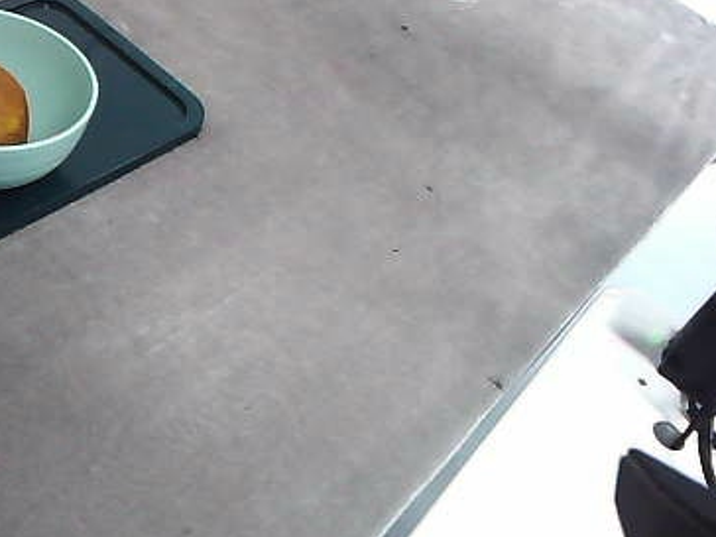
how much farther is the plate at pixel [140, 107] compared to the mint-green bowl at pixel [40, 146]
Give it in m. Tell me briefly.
0.12 metres.
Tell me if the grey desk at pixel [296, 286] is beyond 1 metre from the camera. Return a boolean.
false
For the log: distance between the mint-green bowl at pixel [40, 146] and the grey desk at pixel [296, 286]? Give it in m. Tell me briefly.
About 0.16 metres, straight-line.
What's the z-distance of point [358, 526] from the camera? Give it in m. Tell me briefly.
0.43 metres, roughly.
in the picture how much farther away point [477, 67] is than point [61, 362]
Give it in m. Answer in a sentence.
Depth difference is 0.33 metres.
